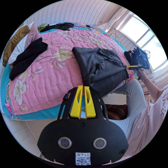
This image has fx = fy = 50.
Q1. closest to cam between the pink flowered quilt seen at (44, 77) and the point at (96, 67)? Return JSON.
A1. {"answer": "pink flowered quilt seen at (44, 77)"}

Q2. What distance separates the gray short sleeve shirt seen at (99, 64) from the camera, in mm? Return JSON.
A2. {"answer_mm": 225}

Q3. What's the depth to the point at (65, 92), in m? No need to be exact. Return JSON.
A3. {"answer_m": 0.18}

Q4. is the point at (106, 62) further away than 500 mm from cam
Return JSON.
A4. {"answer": false}

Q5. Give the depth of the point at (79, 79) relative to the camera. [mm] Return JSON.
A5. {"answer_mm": 201}

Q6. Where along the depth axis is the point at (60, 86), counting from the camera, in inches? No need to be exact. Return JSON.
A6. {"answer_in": 7}

